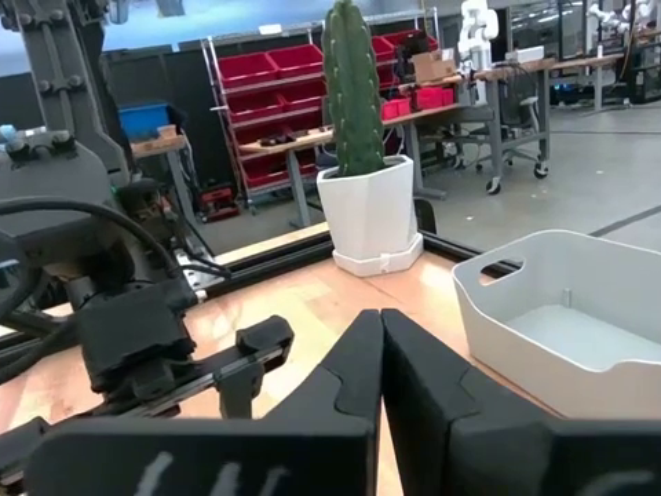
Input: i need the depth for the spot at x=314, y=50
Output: 394.1 centimetres
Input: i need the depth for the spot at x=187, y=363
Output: 27.4 centimetres
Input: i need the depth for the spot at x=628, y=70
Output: 532.0 centimetres
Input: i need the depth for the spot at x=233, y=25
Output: 402.1 centimetres
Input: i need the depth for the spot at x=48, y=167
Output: 24.4 centimetres
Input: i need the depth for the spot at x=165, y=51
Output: 363.5 centimetres
